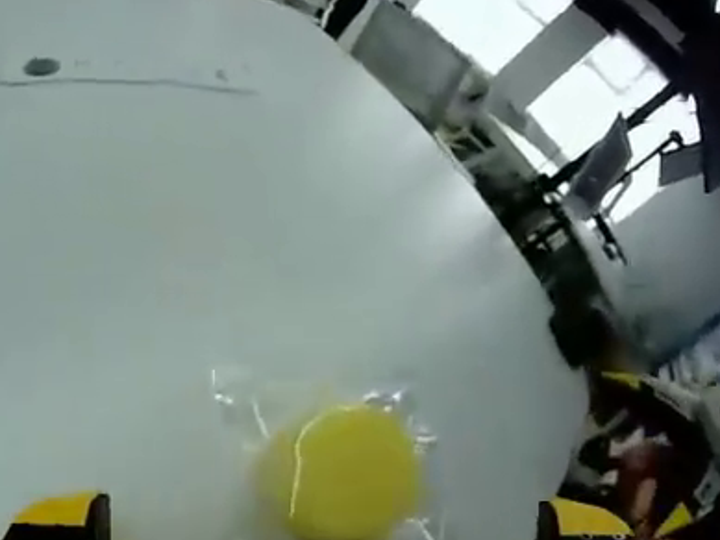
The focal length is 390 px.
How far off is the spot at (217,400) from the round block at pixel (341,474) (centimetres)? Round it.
about 8 cm
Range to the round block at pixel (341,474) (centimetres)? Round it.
about 17 cm
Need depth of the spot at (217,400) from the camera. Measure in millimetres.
about 191 mm
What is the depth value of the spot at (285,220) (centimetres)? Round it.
about 31 cm
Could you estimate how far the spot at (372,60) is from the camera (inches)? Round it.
about 47 in
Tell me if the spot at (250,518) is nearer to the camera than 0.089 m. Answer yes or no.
no
